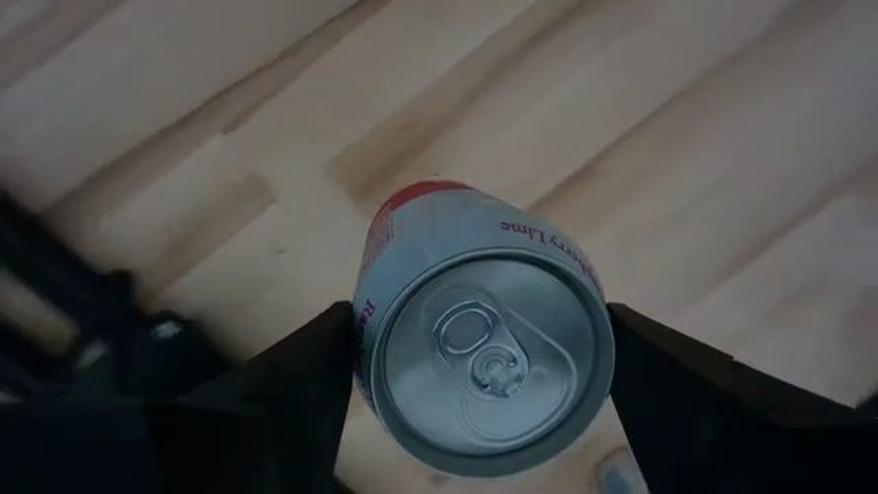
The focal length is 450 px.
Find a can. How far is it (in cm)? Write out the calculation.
Position in the image: (483, 317)
Edge pixels: (356, 329), (609, 329)
Size in pixels = 609 − 356 = 253 px
Real size ≈ 5.4 cm
Distance = focal length × real size / size in pixels = 450 × 5.4 / 253 = 9.6 cm
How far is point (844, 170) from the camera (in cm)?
30.6
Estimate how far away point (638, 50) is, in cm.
25.3
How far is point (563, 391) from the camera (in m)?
0.096
